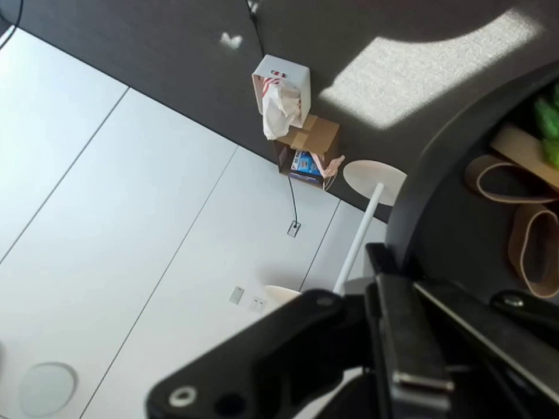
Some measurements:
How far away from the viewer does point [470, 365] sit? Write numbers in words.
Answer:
ten centimetres
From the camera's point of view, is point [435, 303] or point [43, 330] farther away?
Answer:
point [43, 330]
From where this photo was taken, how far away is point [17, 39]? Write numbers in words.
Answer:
three hundred forty-two centimetres
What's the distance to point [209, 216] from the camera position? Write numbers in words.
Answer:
three hundred thirty-six centimetres
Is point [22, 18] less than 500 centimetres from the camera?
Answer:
yes
